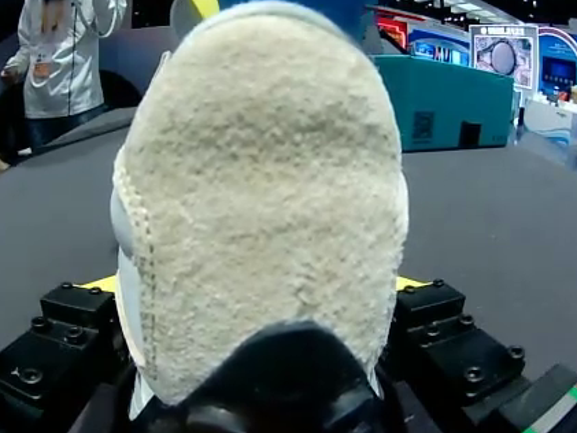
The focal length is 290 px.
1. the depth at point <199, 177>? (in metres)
about 0.051 metres
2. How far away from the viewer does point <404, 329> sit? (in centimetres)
about 7.5 centimetres
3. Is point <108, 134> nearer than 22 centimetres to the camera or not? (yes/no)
no
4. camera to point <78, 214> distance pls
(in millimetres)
about 210 millimetres
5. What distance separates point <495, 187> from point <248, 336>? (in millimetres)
about 352 millimetres
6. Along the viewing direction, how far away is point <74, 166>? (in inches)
about 12.3 inches
